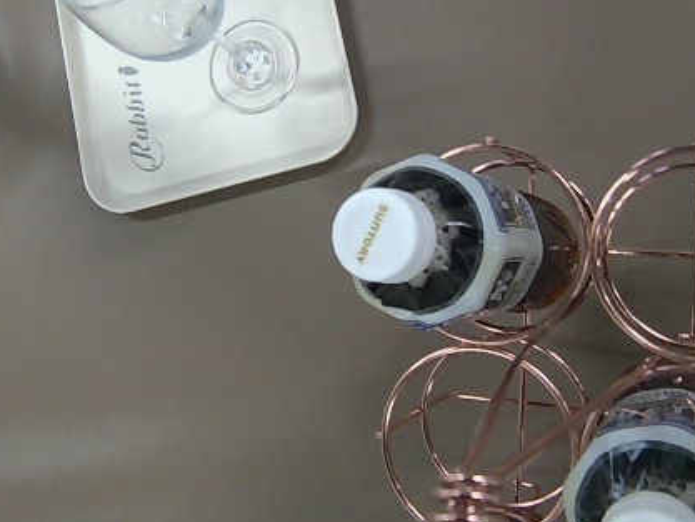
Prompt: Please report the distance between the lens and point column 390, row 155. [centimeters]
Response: 53.0

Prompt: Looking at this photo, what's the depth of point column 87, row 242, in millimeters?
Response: 591

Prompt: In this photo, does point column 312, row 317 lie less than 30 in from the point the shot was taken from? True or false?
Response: true

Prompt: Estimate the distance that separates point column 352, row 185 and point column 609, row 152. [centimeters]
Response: 17.2

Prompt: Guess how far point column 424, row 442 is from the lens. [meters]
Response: 0.520

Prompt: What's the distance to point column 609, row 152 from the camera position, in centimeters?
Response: 49.1

